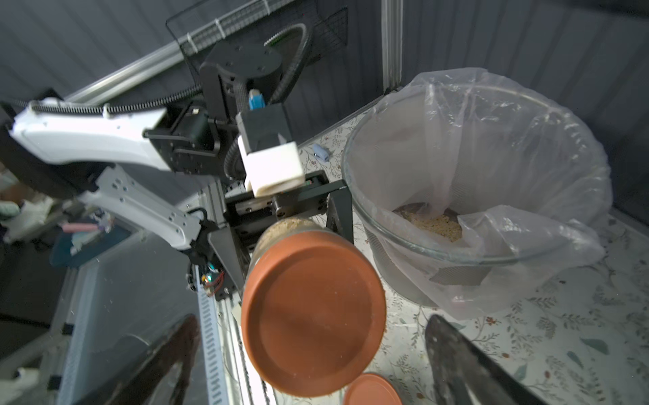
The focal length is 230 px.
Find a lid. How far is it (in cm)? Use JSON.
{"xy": [314, 296], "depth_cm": 11.9}
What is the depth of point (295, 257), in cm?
11.5
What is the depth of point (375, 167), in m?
0.382
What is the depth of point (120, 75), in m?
0.515
